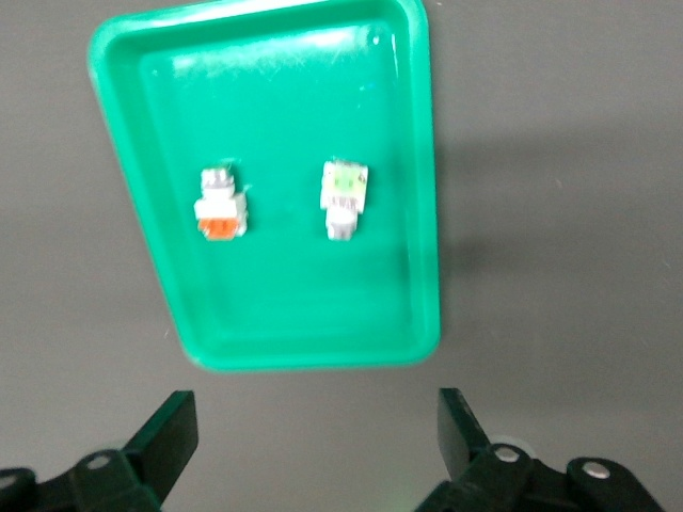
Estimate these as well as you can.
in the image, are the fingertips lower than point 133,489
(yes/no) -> No.
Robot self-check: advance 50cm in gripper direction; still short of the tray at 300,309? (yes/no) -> no
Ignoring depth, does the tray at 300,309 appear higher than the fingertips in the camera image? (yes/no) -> Yes.
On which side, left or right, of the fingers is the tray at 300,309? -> Going by the photo, left.
